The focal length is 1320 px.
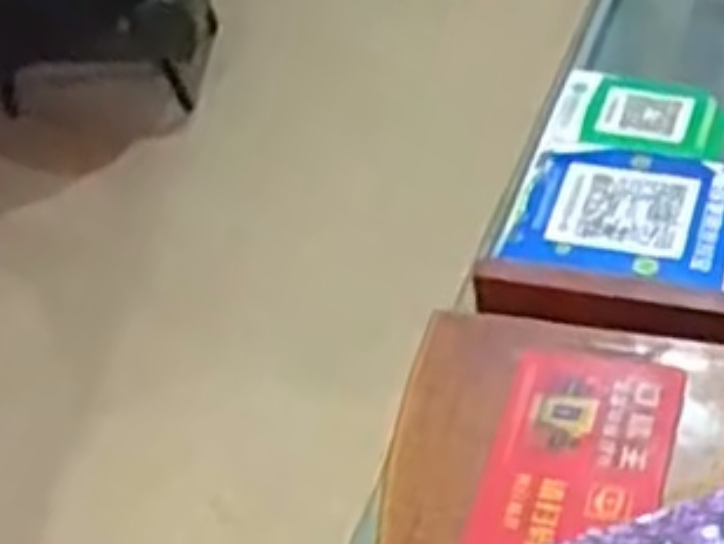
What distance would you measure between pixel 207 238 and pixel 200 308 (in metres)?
0.11

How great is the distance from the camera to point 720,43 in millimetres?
1553

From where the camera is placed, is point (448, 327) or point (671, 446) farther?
point (448, 327)

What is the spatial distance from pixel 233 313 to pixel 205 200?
0.20m

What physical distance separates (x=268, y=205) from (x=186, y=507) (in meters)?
0.48

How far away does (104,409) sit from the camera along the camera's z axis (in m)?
2.00

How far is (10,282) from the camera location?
213.9cm

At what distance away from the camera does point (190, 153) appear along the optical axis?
2190mm

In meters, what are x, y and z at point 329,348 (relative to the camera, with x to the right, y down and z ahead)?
(-0.042, 0.110, 1.930)

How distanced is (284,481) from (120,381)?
321 mm

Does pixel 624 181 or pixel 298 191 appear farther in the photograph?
pixel 298 191

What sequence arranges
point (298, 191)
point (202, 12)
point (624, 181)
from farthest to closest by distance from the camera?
point (202, 12), point (298, 191), point (624, 181)

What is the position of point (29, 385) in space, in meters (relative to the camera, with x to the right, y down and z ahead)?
(-0.461, 0.167, 2.031)

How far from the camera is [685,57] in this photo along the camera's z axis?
1572 millimetres

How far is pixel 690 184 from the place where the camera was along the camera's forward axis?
83.8cm

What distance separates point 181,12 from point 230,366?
786 mm

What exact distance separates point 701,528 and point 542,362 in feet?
0.87

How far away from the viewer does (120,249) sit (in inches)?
83.89

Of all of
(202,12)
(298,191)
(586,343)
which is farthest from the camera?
(202,12)

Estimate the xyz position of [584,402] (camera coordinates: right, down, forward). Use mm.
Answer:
(120, 71, 711)

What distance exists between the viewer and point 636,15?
62.01 inches

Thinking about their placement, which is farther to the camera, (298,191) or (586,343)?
(298,191)

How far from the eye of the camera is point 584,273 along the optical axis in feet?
2.56
